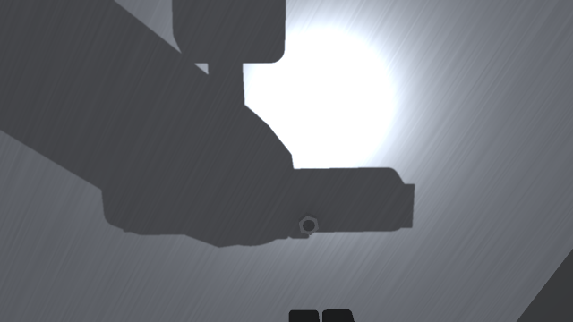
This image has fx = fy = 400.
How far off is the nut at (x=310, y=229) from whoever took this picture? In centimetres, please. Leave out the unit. 21.5
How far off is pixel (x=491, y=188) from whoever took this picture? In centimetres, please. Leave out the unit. 21.4
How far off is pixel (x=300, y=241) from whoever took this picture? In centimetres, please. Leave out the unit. 22.0
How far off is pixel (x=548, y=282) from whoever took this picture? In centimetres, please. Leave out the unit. 22.8
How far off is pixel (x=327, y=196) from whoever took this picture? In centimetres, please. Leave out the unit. 21.4
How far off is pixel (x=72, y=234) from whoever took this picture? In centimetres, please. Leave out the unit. 21.8
